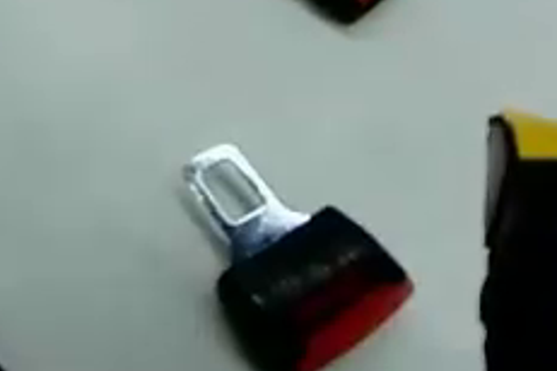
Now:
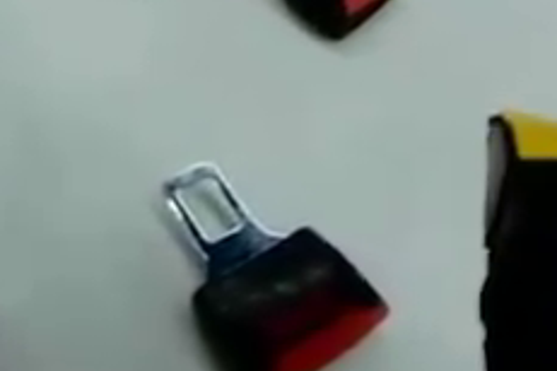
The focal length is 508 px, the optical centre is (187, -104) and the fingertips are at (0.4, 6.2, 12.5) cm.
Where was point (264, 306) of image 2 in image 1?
[294, 288]
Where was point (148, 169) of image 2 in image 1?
[162, 157]
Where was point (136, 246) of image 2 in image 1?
[153, 234]
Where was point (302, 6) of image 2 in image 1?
out of view
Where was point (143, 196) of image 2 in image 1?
[160, 182]
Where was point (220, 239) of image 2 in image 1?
[242, 222]
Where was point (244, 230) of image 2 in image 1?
[266, 212]
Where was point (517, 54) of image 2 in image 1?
[522, 41]
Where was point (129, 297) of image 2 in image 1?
[146, 286]
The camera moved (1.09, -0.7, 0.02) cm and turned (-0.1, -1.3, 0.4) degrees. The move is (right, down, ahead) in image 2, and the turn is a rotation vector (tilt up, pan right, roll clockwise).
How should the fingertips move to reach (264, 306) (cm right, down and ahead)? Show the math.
Same point in image 1: (294, 288)
Lens distortion: too large to triangulate
Depth ≈ 11.0 cm
Right of the camera ≈ 2.2 cm
Down from the camera ≈ 11.9 cm
Offset = (right, down, depth) − fingertips = (2.2, 11.9, 11.0) − (0.4, 6.2, 12.5) = (1.8, 5.7, -1.5) cm
Would the fingertips close on that exact spot? no
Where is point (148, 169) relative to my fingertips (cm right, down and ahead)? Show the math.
Same point in image 1: (162, 157)
Lens distortion: too large to triangulate
Depth ≈ 17.9 cm
Right of the camera ≈ -1.6 cm
Down from the camera ≈ 10.8 cm
Offset = (right, down, depth) − fingertips = (-1.6, 10.8, 17.9) − (0.4, 6.2, 12.5) = (-2.0, 4.6, 5.4) cm
Would the fingertips close on that exact spot? no
